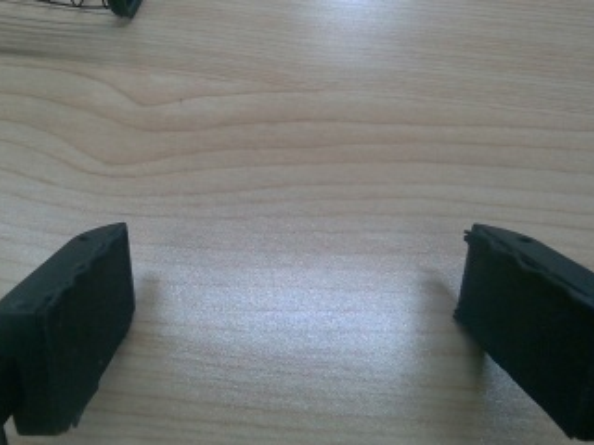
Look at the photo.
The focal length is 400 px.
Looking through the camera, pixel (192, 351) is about 98 mm away.
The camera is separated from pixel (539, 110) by 144 mm.
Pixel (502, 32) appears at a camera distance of 162 mm.
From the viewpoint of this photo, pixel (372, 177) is 126 mm away.
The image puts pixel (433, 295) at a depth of 110 mm.
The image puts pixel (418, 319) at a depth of 107 mm.
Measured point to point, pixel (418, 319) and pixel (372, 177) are 44 mm apart.
